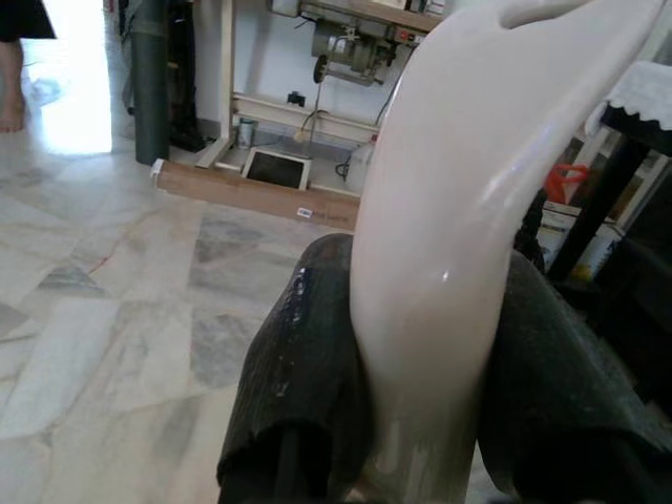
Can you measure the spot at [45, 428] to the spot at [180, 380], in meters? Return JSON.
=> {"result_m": 0.236}
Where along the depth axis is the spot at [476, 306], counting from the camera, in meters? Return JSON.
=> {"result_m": 0.055}
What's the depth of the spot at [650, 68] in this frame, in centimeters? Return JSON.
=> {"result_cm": 98.4}
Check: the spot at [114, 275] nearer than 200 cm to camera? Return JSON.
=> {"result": true}
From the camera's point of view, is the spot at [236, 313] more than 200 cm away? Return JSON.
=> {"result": false}
